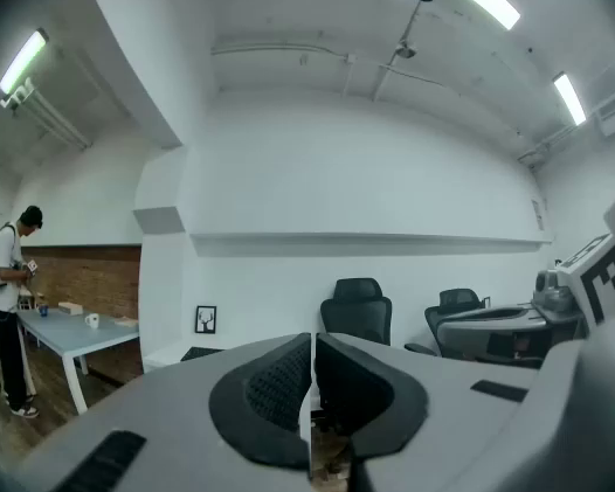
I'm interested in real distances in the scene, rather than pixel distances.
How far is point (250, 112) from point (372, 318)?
2.072m

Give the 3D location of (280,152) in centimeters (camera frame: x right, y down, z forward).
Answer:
(-22.7, -76.6, 133.9)

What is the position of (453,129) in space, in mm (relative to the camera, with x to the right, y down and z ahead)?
(1964, -1601, 1709)

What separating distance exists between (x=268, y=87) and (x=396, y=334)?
273.9 centimetres

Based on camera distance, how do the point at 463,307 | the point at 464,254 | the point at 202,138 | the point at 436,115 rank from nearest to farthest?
1. the point at 463,307
2. the point at 202,138
3. the point at 464,254
4. the point at 436,115

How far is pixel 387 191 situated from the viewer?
1.351 m

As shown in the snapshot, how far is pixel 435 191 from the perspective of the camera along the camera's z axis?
1.412m

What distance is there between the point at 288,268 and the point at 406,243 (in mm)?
1047

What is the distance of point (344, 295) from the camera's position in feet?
3.938

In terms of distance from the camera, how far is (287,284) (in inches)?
50.59

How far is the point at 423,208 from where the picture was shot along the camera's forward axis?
1353mm

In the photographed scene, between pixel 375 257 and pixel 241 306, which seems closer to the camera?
pixel 241 306

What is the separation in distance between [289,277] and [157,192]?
1140 millimetres

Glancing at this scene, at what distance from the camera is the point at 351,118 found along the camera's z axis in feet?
4.952

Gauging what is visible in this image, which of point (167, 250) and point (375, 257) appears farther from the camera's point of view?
point (375, 257)

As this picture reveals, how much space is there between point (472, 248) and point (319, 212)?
5.813 ft

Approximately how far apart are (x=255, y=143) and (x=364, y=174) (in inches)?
37.44

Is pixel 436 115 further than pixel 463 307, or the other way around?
pixel 436 115

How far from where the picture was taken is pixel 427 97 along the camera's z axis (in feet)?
4.777

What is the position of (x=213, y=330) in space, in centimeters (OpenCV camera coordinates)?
(-68.0, 60.5, 111.8)

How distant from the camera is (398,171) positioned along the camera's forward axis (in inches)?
55.54

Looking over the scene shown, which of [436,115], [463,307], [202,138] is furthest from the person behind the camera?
[436,115]

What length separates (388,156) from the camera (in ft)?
4.731
